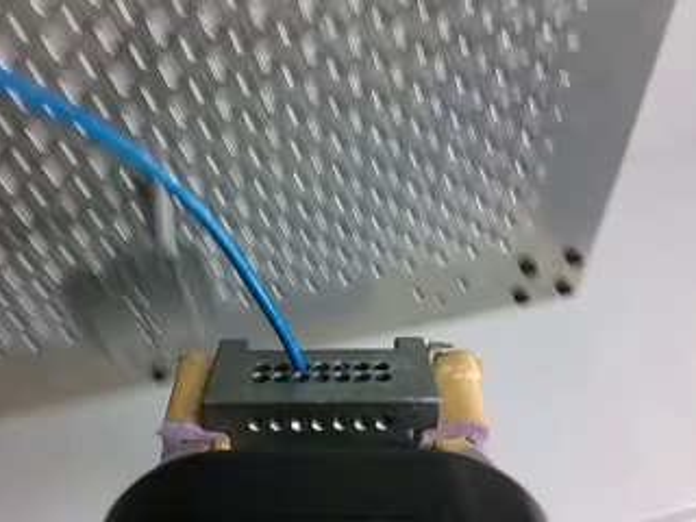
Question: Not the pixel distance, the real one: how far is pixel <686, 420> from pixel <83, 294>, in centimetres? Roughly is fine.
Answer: 38 cm

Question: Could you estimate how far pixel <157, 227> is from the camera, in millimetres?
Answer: 327 mm

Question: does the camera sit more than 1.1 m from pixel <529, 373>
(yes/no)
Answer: no

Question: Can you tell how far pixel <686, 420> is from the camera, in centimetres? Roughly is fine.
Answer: 43 cm

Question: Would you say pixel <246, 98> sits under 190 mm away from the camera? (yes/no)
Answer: no

